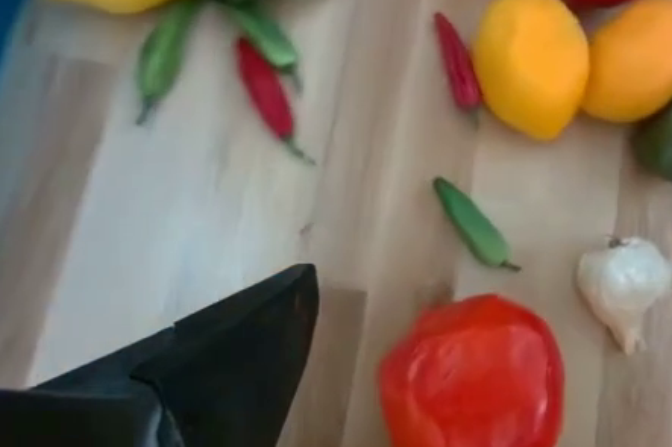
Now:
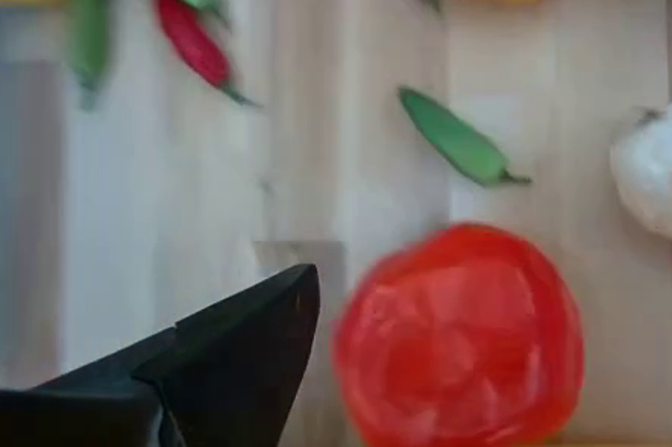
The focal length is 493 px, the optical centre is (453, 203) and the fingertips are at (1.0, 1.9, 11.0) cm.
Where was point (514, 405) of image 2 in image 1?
[522, 439]
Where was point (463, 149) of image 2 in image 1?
[481, 236]
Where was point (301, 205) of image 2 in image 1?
[332, 254]
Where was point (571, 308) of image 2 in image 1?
[563, 369]
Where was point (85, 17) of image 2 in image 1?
[164, 42]
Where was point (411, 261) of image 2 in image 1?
[458, 318]
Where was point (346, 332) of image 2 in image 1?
[396, 369]
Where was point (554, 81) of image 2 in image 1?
[546, 200]
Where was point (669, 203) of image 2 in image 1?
[623, 303]
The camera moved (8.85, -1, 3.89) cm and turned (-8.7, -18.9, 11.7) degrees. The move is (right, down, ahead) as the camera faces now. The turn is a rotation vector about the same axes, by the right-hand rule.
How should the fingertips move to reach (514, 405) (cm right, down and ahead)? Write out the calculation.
Same point in image 1: (522, 439)
Lens distortion: small
Without the rotation = (522, 439) rotated by (8.7, 18.9, -11.7) degrees = (736, 338)
Parallax in x = 736 − 514 = 222 px
Pixels from centre = 736 − 453 = 283 px
Depth = (focal length × move right − pixels from centre × move ahead) ÷ parallax = (493 × 8.85 − 283 × 3.89) ÷ 222 = (4363.05 − 1100.87) ÷ 222 = 3262.18 ÷ 222 = 14.7 cm
Right of the camera = (x − centre x) × depth ÷ focal length = (514 − 453) × 14.7 ÷ 493 = 1.8 cm
Down from the camera = (y − centre y) × depth ÷ focal length = (405 − 203) × 14.7 ÷ 493 = 6.0 cm
Offset = (right, down, depth) − fingertips = (1.8, 6.0, 14.7) − (1.0, 1.9, 11.0) = (0.8, 4.1, 3.7) cm
If I closed now, would that point be between the fingertips? no
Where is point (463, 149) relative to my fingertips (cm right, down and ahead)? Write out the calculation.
Same point in image 1: (481, 236)
Lens distortion: small
Without the rotation = (481, 236) rotated by (8.7, 18.9, -11.7) degrees = (652, 136)
Parallax in x = 652 − 463 = 189 px
Pixels from centre = 652 − 453 = 199 px
Depth = (focal length × move right − pixels from centre × move ahead) ÷ parallax = (493 × 8.85 − 199 × 3.89) ÷ 189 = (4363.05 − 774.11) ÷ 189 = 3588.94 ÷ 189 = 19.0 cm
Right of the camera = (x − centre x) × depth ÷ focal length = (463 − 453) × 19.0 ÷ 493 = 0.4 cm
Down from the camera = (y − centre y) × depth ÷ focal length = (149 − 203) × 19.0 ÷ 493 = -2.1 cm
Offset = (right, down, depth) − fingertips = (0.4, -2.1, 19.0) − (1.0, 1.9, 11.0) = (-0.6, -4.0, 8.0) cm
If I closed now, would that point be between the fingertips? no
